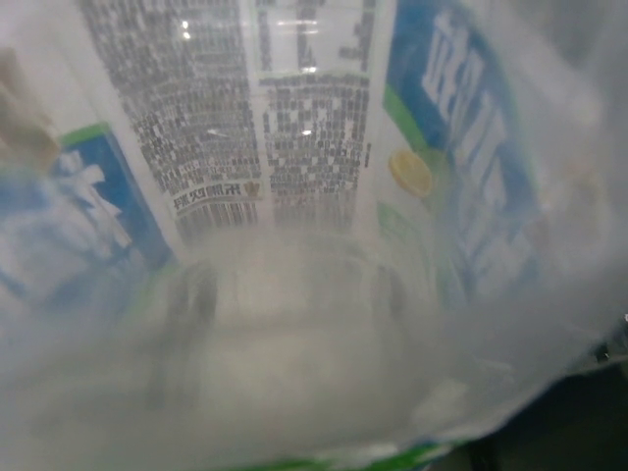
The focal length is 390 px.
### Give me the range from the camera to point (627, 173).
21.7 cm

